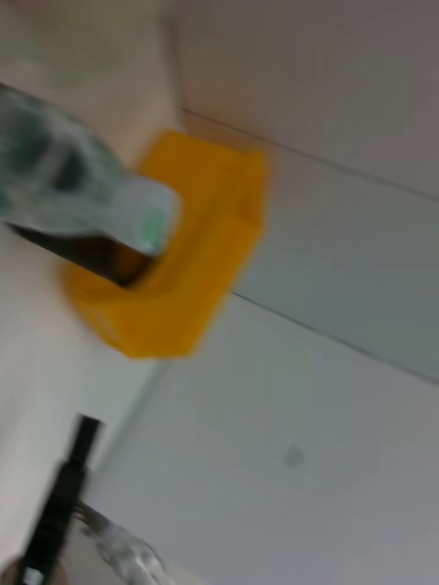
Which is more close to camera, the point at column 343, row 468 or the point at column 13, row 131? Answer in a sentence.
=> Between the point at column 343, row 468 and the point at column 13, row 131, the one that comes first in depth is the point at column 13, row 131.
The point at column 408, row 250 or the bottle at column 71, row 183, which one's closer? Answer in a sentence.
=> The bottle at column 71, row 183 and the point at column 408, row 250 differ in depth, and the closer of them is the bottle at column 71, row 183.
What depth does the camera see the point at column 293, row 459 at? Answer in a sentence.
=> The scene depth at the point at column 293, row 459 is 828 mm.
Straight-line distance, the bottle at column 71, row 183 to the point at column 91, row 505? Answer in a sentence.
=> The straight-line distance between the bottle at column 71, row 183 and the point at column 91, row 505 is 673 mm.
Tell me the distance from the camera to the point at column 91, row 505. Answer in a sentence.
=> Along the camera's viewing axis, the point at column 91, row 505 is 803 mm out.
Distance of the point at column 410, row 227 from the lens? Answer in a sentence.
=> The estimated depth of the point at column 410, row 227 from the camera is 563 mm.
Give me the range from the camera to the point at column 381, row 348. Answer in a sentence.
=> Relative to the camera, the point at column 381, row 348 sits at a depth of 813 mm.
